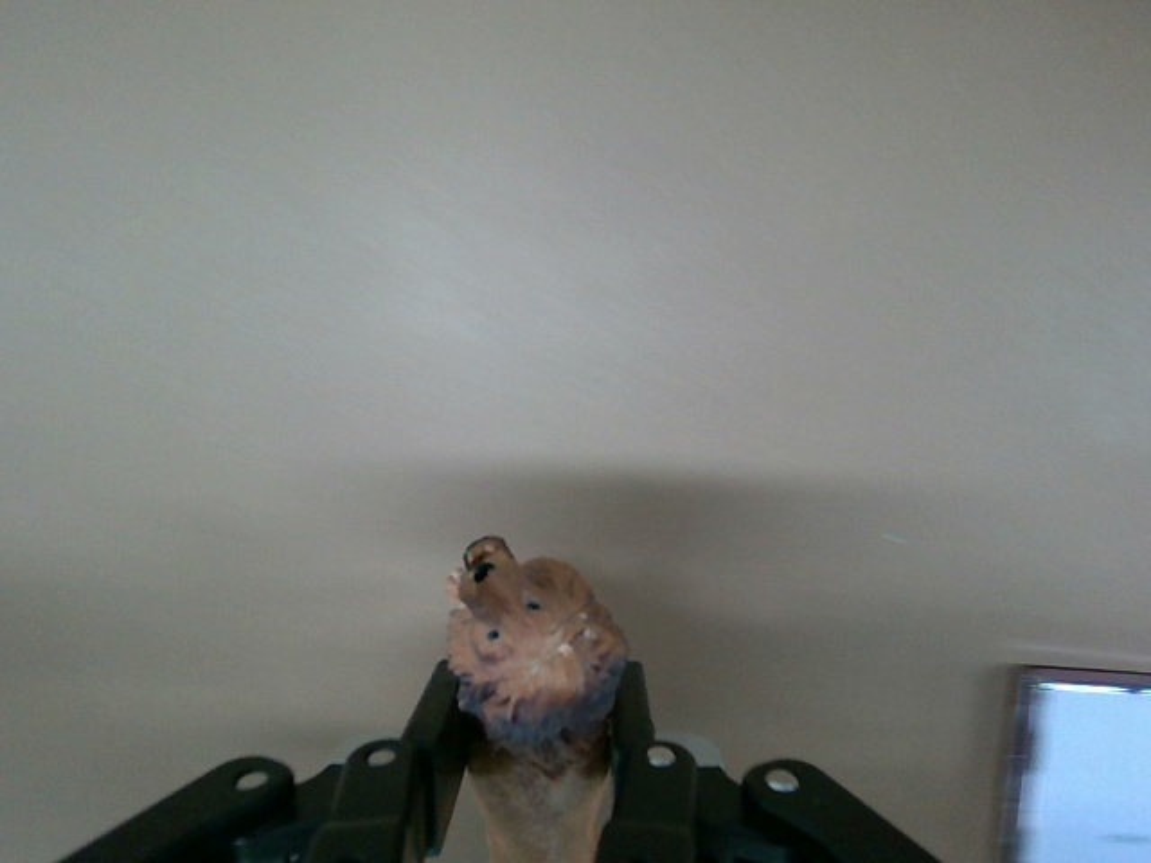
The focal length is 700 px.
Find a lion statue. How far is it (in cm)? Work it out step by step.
Location: (533, 664)
Opposite edges: (457, 699), (614, 699)
Apparent span = 614 - 457 = 157 px
Actual span ≈ 3.2 cm
Depth = focal length × actual span / apparent span = 700 × 3.2 / 157 = 14.3 cm
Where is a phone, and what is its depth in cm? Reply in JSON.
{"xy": [1085, 763], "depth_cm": 26.2}
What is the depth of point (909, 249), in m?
0.26
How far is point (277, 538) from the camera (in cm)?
26.3
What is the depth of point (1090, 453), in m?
0.26
